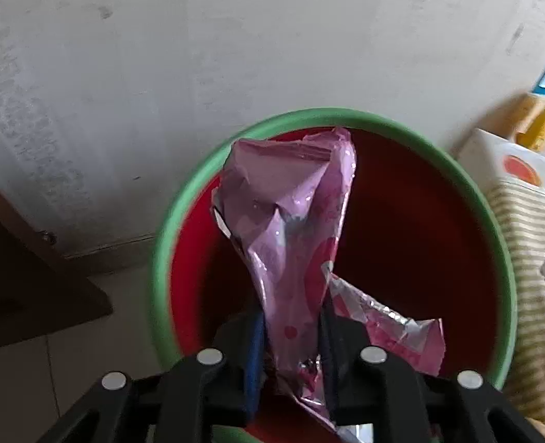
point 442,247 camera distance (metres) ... 0.247
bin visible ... Yes.
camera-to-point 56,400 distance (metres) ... 0.482
